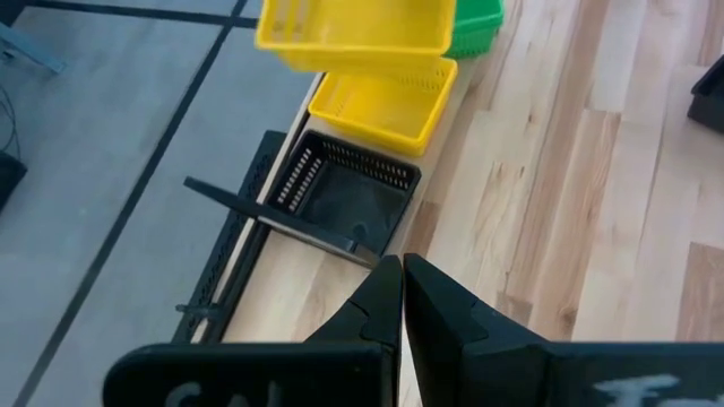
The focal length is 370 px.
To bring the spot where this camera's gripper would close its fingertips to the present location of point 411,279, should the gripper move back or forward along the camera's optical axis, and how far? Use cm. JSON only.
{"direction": "back", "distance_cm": 2.1}

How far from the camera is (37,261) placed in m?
1.848

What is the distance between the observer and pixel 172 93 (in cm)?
200.3

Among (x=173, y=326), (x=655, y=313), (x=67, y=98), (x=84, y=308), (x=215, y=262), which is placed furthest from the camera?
(x=67, y=98)

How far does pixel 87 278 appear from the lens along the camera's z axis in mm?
1721

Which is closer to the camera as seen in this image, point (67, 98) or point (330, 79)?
point (330, 79)

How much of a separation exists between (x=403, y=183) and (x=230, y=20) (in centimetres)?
211.3

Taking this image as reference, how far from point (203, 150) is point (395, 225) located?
1652 millimetres

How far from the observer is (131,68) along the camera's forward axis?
2179 millimetres

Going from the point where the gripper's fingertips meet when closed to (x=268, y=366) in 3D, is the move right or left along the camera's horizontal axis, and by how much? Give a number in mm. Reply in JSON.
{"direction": "left", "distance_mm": 20}

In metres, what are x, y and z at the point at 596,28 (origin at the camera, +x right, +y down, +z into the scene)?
(0.325, -0.251, 0.509)

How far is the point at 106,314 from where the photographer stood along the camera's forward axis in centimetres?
161.8

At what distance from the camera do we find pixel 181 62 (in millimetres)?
2074

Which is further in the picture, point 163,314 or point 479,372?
point 163,314

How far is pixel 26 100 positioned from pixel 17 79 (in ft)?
0.811

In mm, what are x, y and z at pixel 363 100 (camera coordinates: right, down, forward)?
(-3, -150, 511)

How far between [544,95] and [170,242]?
1653mm

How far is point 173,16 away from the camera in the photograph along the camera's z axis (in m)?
2.251

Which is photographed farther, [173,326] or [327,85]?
[173,326]

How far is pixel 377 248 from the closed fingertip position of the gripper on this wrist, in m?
0.335

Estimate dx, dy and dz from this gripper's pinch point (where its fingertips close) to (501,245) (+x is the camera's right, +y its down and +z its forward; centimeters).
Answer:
(15.5, 2.8, 33.4)

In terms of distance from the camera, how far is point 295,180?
0.467 metres

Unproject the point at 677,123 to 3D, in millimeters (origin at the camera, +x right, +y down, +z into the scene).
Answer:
(375, -101, 436)

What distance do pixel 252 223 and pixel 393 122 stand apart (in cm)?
24.5

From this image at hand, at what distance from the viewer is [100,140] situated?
2032mm

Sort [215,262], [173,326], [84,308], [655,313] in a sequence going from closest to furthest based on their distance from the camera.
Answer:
1. [655,313]
2. [215,262]
3. [173,326]
4. [84,308]

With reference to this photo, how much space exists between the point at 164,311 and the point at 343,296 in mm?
1384
